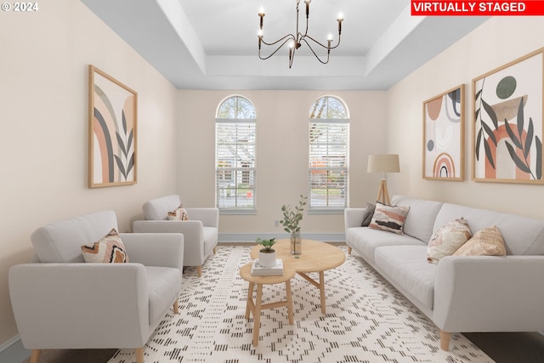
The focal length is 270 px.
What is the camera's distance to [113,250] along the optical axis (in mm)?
2088

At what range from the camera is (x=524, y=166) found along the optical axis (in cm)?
241

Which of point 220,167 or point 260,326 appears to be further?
point 220,167

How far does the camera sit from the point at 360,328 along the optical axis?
91.0 inches

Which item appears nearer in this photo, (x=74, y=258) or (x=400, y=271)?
(x=74, y=258)

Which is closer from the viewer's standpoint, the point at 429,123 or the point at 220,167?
the point at 429,123

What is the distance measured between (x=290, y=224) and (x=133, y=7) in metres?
2.59

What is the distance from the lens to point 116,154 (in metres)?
3.10

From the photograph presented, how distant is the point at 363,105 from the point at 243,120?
2297 mm

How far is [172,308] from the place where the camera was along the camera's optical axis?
267cm

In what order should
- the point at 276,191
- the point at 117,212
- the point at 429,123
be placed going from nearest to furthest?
the point at 117,212 → the point at 429,123 → the point at 276,191

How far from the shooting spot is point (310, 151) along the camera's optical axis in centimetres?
526

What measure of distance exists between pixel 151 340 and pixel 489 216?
3.07 metres

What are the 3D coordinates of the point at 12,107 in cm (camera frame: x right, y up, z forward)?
(-179, 51, 189)

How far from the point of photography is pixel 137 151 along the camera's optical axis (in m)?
3.60

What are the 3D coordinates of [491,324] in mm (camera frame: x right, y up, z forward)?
(1579, -1026, 1968)

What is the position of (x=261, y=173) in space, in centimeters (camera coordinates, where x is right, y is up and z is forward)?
(-20, 14, 518)

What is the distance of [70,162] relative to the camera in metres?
2.45

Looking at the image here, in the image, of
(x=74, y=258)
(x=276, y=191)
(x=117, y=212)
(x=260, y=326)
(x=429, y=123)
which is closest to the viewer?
(x=74, y=258)

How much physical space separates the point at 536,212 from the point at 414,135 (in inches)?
86.6

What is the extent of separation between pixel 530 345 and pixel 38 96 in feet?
13.9

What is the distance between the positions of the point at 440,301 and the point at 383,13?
317 cm

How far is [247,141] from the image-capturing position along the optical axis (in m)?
5.24
